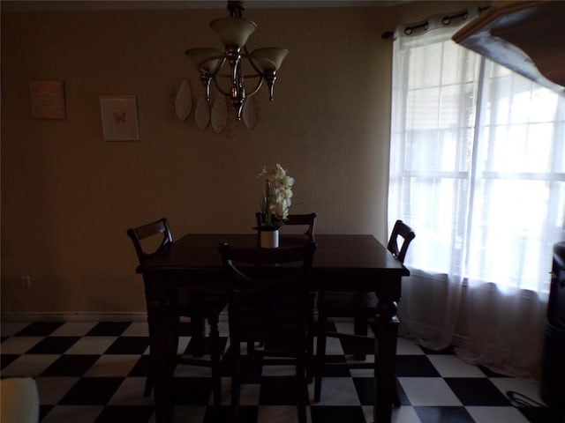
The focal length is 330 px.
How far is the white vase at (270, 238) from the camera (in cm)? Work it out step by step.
Edges: (258, 239), (279, 239)
Actual size ≈ 11.3 cm
Apparent size = 279 − 258 = 21 px
Depth = focal length × actual size / apparent size = 330 × 11.3 / 21 = 177.6 cm
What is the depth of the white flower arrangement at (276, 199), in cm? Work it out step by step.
Edges: (276, 163), (277, 227)
Actual size ≈ 33.1 cm
Apparent size = √((277 − 276)² + (227 − 163)²) = 64 px
Depth = focal length × actual size / apparent size = 330 × 33.1 / 64 = 170.7 cm
